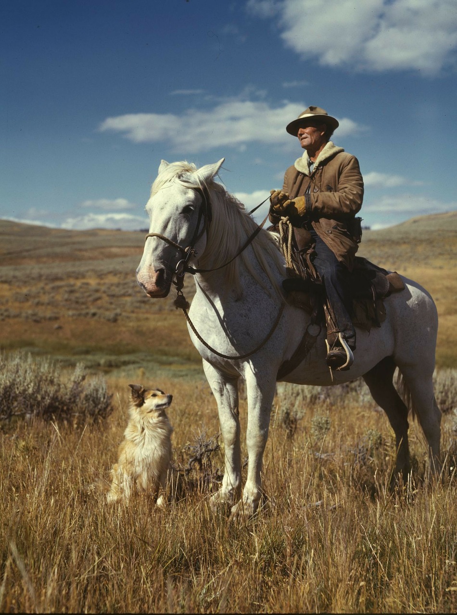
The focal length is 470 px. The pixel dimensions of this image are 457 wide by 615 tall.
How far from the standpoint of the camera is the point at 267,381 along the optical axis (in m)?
3.85

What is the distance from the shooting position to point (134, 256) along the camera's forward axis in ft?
233

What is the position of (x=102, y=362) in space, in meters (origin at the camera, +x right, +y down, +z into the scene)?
(-5.88, 2.56, 21.95)

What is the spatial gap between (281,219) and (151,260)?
5.31 feet

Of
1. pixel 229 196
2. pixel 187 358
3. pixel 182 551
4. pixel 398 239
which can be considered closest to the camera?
pixel 182 551

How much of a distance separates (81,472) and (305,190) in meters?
3.62

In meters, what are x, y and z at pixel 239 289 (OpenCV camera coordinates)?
(0.09, -0.14, 3.82)

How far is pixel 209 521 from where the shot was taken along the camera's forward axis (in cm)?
348

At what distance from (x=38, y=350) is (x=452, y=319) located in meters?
24.8

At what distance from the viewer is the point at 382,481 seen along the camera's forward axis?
5020 millimetres

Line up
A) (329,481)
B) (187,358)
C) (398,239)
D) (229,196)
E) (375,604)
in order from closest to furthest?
1. (375,604)
2. (229,196)
3. (329,481)
4. (187,358)
5. (398,239)

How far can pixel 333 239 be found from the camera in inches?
164

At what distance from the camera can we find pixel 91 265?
59.1 metres

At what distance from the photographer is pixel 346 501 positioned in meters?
3.59

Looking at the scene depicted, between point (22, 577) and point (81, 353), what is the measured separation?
78.7 feet

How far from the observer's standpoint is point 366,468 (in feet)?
17.9

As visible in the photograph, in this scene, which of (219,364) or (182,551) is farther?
(219,364)

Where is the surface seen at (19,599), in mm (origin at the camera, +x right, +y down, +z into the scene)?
(-1045, 1458, 2354)

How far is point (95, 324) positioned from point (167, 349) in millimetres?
6460

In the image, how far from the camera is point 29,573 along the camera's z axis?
8.45ft

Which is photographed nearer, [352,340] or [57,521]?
[57,521]

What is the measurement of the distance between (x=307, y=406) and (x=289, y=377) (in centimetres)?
524

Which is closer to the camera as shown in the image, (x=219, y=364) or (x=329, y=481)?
(x=219, y=364)
